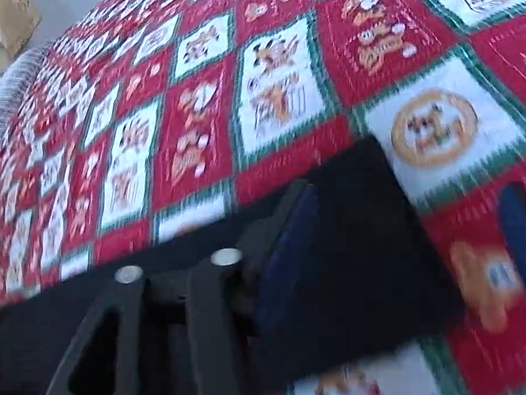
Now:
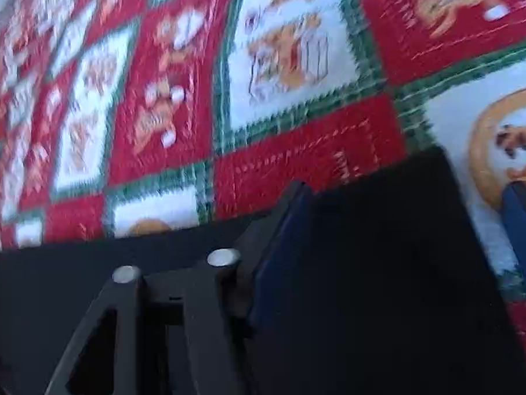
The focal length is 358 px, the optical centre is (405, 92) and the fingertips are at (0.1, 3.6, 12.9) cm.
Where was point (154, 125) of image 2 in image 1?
[186, 163]
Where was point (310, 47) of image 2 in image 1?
[293, 96]
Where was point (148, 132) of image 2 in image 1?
[182, 169]
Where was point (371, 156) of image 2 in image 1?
[333, 148]
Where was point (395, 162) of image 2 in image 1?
[346, 147]
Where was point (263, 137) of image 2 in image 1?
[267, 155]
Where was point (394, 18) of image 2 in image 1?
[345, 68]
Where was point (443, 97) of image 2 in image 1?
[376, 109]
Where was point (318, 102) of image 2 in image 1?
[301, 127]
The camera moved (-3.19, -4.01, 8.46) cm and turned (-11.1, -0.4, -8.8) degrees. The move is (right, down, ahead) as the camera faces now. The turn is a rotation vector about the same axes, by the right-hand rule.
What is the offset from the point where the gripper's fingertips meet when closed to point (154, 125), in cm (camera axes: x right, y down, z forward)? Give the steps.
Same point in image 1: (186, 163)
Lens distortion: significant, but it mostly cancels in the depth
Corrected for the turn = (186, 163) rotated by (11.1, 0.4, 8.8) degrees = (189, 59)
Parallax in y = 59 - 125 = -66 px
Pixels from centre = 59 - 92 = -33 px
Depth = (focal length * move down - pixels from centre * move ahead) / parallax = (358 * (-4.01) - (-33) * 8.46) / (-66) = (-1435.58 - (-279.18)) / (-66) = -1156.4 / (-66) = 17.5 cm
Right of the camera ~ -15.0 cm
Down from the camera ~ 2.0 cm
Offset = (right, down, depth) - fingertips = (-15.0, 2.0, 17.5) - (0.1, 3.6, 12.9) = (-15.1, -1.6, 4.6) cm
Between the fingers? no
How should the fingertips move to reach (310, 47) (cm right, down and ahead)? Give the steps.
Same point in image 1: (293, 96)
Lens distortion: small
Corrected for the turn = (293, 96) rotated by (11.1, 0.4, 8.8) degrees = (299, 9)
Parallax in y = 9 - 47 = -38 px
Pixels from centre = 9 - 92 = -83 px
Depth = (focal length * move down - pixels from centre * move ahead) / parallax = (358 * (-4.01) - (-83) * 8.46) / (-38) = (-1435.58 - (-702.18)) / (-38) = -733.4 / (-38) = 19.3 cm
Right of the camera ~ -5.3 cm
Down from the camera ~ -2.5 cm
Offset = (right, down, depth) - fingertips = (-5.3, -2.5, 19.3) - (0.1, 3.6, 12.9) = (-5.4, -6.1, 6.4) cm
Between the fingers? no
